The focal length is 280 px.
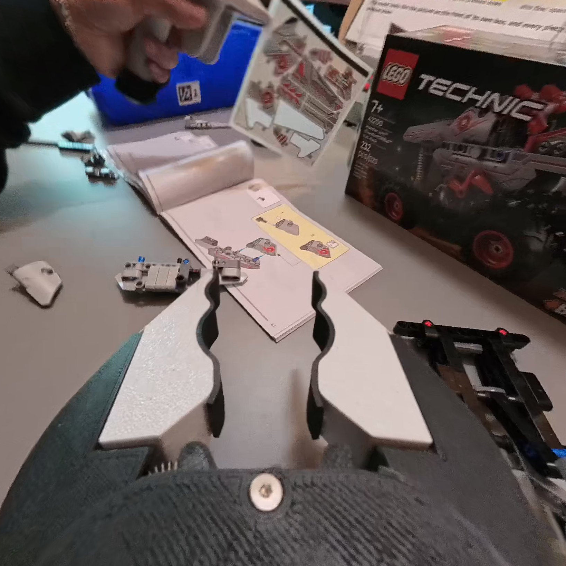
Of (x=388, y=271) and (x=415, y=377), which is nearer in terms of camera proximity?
(x=415, y=377)

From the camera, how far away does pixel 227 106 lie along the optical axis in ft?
1.759

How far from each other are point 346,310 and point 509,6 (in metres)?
0.390

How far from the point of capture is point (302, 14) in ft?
0.831

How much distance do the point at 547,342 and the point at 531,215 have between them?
0.094 metres

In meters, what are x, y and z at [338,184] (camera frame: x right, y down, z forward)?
(0.068, -0.121, 0.361)

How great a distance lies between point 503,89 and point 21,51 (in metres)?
0.372

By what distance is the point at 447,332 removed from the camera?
194mm

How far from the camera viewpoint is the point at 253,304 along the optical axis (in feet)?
0.721

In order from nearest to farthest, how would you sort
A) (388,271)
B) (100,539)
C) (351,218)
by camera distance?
(100,539), (388,271), (351,218)

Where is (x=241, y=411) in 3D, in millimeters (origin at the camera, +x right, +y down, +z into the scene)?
(-26, 79, 165)

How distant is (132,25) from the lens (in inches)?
9.94

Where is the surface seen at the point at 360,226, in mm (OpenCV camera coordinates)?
(80, -59, 304)

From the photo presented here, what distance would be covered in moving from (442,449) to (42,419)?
0.670ft

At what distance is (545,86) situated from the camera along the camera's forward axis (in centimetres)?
19.0

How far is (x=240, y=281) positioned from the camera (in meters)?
0.231

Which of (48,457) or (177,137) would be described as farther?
(177,137)

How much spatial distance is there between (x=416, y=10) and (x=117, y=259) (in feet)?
1.437

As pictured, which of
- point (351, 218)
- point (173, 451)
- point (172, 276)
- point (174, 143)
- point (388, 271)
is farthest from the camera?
point (174, 143)

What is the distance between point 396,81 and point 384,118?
28 mm

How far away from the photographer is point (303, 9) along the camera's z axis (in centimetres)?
25.2

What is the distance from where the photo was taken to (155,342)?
8.4 centimetres

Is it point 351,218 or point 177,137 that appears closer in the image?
point 351,218
